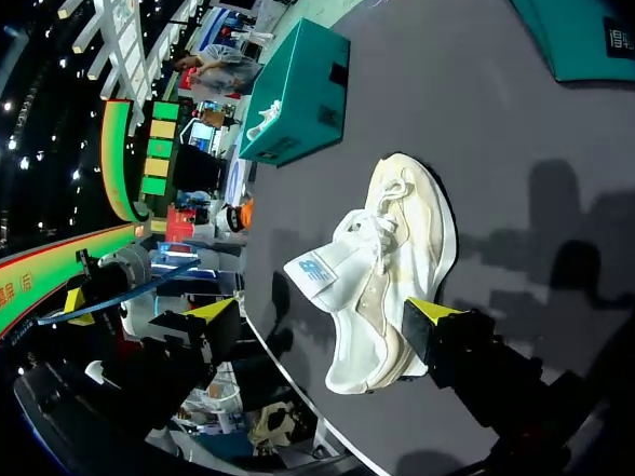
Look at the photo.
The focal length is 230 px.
- the spot at pixel (394, 368) distance from lens: 20.8cm
- the shoe @ (396, 254) distance from lens: 21.9cm
- the spot at pixel (273, 63) distance from lens: 52.7cm
- the spot at pixel (426, 161) distance from lens: 26.5cm
- the spot at pixel (250, 134) distance from lens: 59.3cm
- the spot at pixel (353, 200) distance from lens: 39.3cm
- the shoe @ (396, 254)–the spot at pixel (273, 63) distance: 65.2cm
